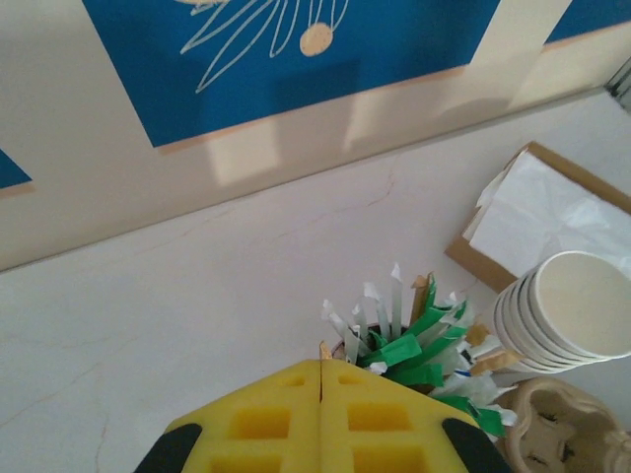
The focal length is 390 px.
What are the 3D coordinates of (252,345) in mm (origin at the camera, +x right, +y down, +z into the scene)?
(-75, 130, 460)

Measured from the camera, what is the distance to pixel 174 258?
1.652ft

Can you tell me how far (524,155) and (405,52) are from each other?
9.50 inches

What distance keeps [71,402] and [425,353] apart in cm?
39.3

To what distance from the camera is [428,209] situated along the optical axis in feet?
1.838

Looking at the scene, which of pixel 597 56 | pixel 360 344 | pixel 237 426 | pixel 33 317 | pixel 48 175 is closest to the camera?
pixel 237 426

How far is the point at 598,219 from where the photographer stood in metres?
0.518

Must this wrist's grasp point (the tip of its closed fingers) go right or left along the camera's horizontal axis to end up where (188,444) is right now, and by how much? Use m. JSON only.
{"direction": "left", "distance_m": 0.021}

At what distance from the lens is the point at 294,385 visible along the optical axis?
0.079 m

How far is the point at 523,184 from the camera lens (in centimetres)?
53.2

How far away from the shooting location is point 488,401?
0.250 m

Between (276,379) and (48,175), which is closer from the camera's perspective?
(276,379)

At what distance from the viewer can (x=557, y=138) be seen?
2.088ft

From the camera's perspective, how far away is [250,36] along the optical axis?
14.10 inches

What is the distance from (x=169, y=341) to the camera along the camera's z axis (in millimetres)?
456

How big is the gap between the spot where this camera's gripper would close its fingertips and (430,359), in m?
0.185

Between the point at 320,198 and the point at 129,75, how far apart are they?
11.43 inches

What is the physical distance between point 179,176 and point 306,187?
0.176 meters

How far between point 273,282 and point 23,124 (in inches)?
11.96

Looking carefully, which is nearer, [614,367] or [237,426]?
[237,426]

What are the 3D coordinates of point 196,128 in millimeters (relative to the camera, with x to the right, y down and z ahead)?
(-132, -119, 427)

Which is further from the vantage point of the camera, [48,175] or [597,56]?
[597,56]

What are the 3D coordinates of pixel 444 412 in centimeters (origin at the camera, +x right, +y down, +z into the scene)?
(2.2, 3.0, 6.6)

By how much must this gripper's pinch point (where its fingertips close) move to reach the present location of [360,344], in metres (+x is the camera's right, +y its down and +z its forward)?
(0.028, 0.038, 0.167)

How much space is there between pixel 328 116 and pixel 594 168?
444mm

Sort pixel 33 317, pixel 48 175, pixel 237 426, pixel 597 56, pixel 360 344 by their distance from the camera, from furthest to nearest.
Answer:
pixel 597 56
pixel 33 317
pixel 48 175
pixel 360 344
pixel 237 426

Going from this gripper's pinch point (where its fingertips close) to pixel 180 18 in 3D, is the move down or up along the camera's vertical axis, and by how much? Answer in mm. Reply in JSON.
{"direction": "up", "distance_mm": 215}
